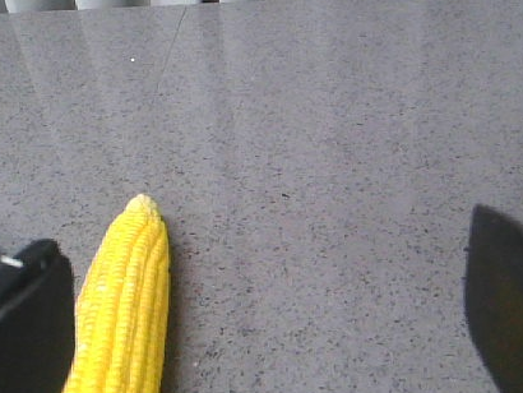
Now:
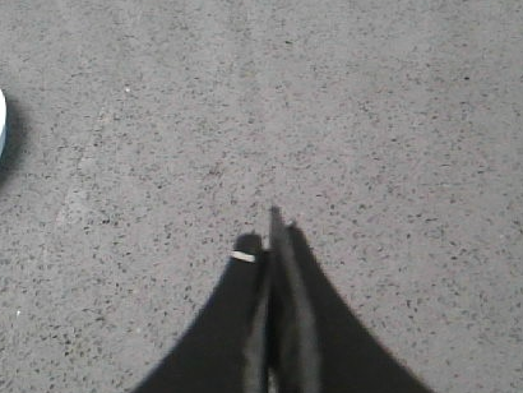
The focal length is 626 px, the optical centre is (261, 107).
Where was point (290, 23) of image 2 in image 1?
[286, 173]
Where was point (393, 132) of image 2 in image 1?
[395, 311]
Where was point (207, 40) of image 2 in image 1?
[203, 188]
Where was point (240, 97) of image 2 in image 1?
[237, 259]
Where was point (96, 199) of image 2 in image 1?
hidden
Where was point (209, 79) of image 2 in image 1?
[206, 236]
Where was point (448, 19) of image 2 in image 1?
[443, 178]
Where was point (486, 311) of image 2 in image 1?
out of view
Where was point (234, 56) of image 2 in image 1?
[230, 209]
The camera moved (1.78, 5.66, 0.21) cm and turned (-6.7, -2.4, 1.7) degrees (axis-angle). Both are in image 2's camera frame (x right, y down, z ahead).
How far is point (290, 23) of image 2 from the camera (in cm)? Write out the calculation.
Match in image 1: (286, 173)
Lens distortion: small
Corrected for the turn = (286, 173) rotated by (6.7, 2.4, -1.7) degrees = (313, 98)
Parallax in y = 98 - 23 = 75 px
Pixels from centre = 98 - 107 = -9 px
Depth = (focal length · move down - pixels from centre · move ahead) / parallax = (626 · 5.66 - (-9) · 0.21) / 75 = (3543.16 - (-1.89)) / 75 = 3545.05 / 75 = 47.3 cm
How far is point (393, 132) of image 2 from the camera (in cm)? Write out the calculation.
Match in image 1: (395, 311)
Lens distortion: small
Corrected for the turn = (395, 311) rotated by (6.7, 2.4, -1.7) degrees = (423, 230)
Parallax in y = 230 - 132 = 98 px
Pixels from centre = 230 - 107 = 123 px
Depth = (focal length · move down - pixels from centre · move ahead) / parallax = (626 · 5.66 - 123 · 0.21) / 98 = (3543.16 - 25.83) / 98 = 3517.33 / 98 = 35.9 cm
